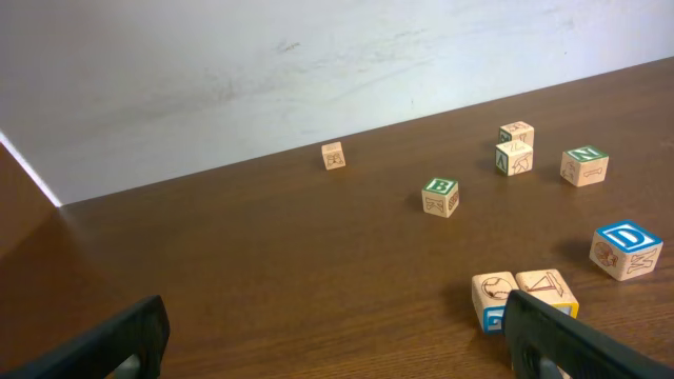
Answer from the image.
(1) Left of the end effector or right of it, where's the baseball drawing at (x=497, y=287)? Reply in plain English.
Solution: I'm going with right.
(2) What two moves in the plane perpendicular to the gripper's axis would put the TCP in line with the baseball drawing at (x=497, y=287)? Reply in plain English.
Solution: Go 11.8 centimeters right and 10.3 centimeters down.
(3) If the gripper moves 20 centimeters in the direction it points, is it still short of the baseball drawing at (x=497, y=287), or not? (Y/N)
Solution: N.
